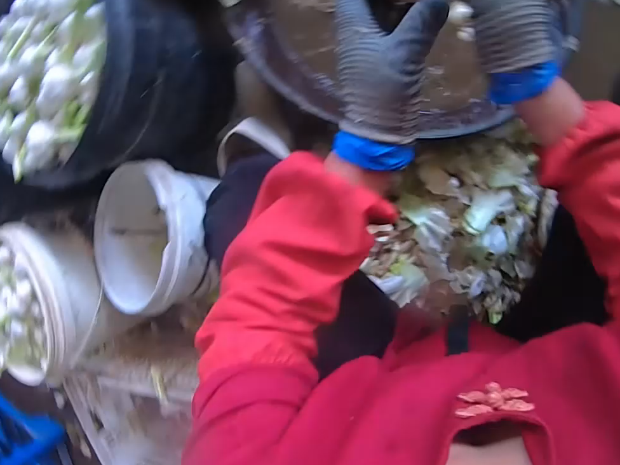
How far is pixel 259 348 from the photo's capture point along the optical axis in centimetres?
27.7

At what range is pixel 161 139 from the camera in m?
0.632

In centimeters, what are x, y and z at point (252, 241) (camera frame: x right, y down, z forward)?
(-4.5, 0.7, 30.7)

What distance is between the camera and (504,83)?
0.839 ft

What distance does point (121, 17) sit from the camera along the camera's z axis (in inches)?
16.07

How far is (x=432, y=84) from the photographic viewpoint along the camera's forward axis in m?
0.608

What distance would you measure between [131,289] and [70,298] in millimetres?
129

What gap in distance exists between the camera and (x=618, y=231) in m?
0.232

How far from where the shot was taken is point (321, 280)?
0.974ft

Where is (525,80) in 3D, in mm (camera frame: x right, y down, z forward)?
(160, -107, 239)

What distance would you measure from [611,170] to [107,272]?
2.593 ft

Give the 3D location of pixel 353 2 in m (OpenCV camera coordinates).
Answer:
(0.035, -0.169, 0.253)

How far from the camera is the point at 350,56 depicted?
0.859 feet

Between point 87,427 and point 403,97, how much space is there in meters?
1.052

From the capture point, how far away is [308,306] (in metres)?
0.305

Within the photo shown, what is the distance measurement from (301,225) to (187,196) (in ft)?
1.189
